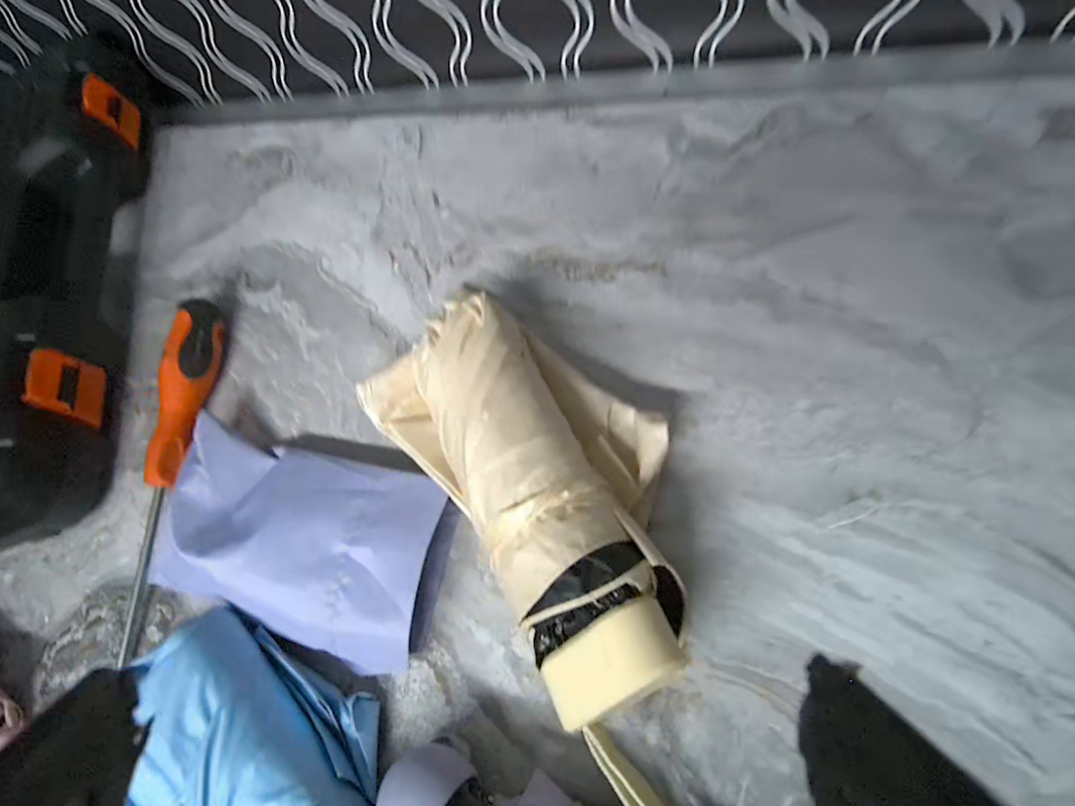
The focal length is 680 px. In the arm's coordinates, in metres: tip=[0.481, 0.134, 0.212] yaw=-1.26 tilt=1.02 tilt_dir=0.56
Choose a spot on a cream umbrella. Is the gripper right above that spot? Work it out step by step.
Cream umbrella: at (538, 487)
Going straight down, the gripper lands at: (672, 720)
Offset right in the image ≈ -0.034 m
Offset up in the image ≈ 0.075 m
Image right, in the arm's axes = (cos(yaw), sin(yaw)) = (cos(-1.26), sin(-1.26)) = (0.306, -0.952)
Image up, in the arm's axes = (-sin(yaw), cos(yaw)) = (0.952, 0.306)
Move = offset right · image right + offset up · image up = -0.034 · (0.306, -0.952) + 0.075 · (0.952, 0.306) = (0.061, 0.055) m
New position = tip + move = (0.481, 0.134) + (0.061, 0.055) = (0.542, 0.189) m
Distance to move = √(0.061² + 0.055²) = 0.082 m
Lined up (within 0.02 m)? 0.082 ≥ 0.02, so no
